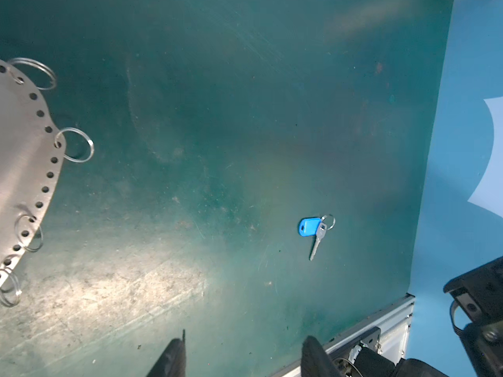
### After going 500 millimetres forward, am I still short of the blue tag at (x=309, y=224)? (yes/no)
no

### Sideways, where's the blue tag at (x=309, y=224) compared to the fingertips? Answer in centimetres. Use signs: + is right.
9.5

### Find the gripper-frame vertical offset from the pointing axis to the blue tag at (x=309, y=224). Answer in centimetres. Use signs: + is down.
10.0

